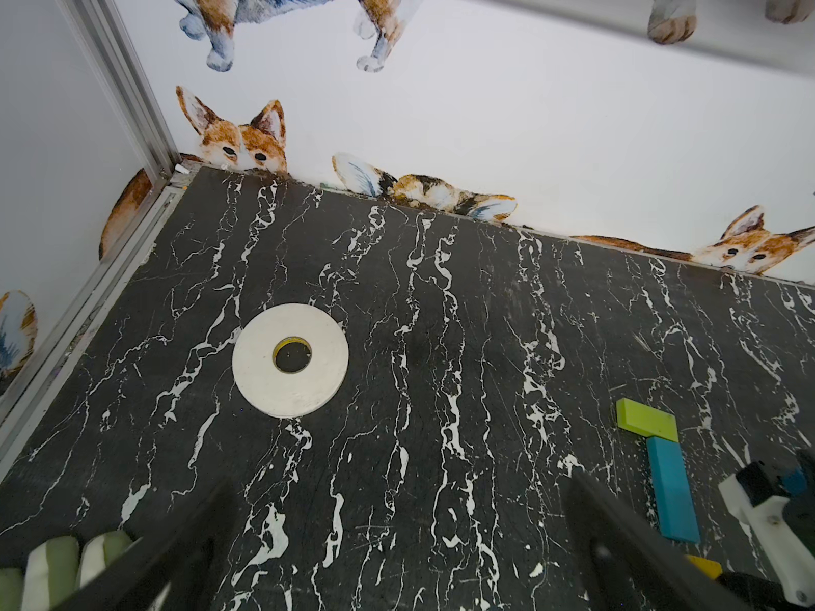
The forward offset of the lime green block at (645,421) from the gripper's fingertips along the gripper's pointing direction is 221 mm.
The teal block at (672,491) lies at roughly 345 mm from the camera.
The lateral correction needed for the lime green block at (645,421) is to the right.
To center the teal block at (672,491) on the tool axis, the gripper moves 274 mm to the right and 231 mm down.
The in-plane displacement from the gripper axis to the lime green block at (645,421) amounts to 274 mm to the right and 201 mm down.
